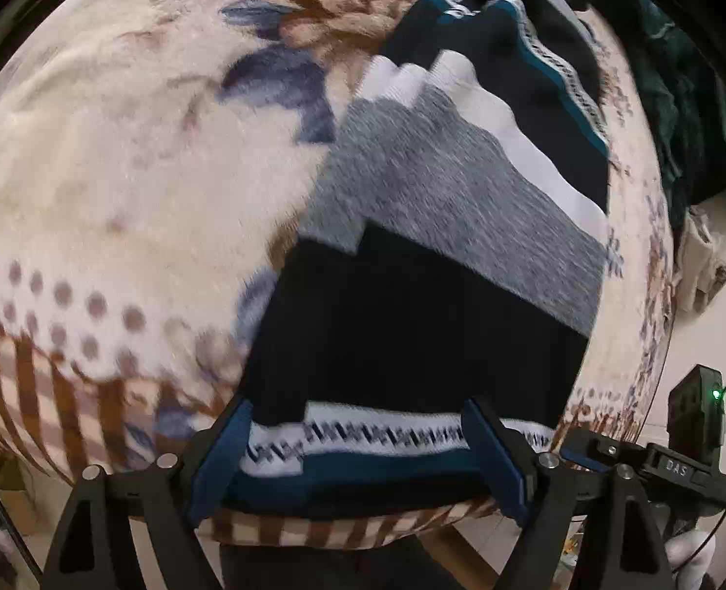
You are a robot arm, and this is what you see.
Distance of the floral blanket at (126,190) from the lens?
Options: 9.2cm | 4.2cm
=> 9.2cm
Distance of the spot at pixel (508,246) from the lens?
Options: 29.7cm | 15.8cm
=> 15.8cm
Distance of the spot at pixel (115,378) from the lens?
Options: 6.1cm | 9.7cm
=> 9.7cm
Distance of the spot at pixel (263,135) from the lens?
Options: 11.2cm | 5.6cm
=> 11.2cm
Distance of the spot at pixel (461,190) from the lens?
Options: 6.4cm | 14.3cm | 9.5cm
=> 14.3cm
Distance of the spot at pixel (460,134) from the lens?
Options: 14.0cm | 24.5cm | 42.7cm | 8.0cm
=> 14.0cm
